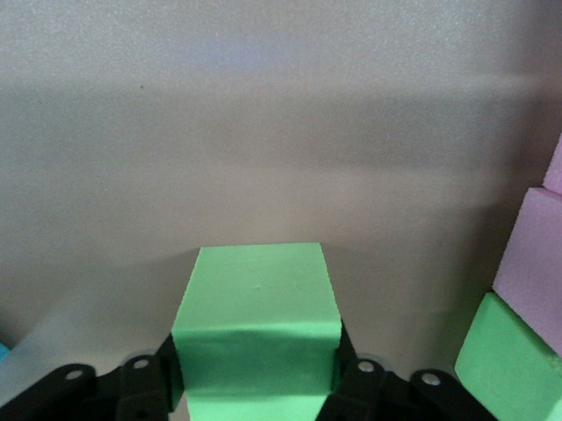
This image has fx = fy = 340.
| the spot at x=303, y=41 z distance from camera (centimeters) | 13.5 |
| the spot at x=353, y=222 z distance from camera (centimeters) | 16.7 |
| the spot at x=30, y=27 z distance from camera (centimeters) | 12.9 |
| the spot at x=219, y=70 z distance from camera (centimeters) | 13.8 |
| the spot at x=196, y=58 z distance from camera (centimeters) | 13.5 |
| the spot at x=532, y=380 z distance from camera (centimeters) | 14.8 |
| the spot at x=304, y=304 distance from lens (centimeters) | 13.0 |
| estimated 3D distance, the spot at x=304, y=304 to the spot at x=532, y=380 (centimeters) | 11.0 |
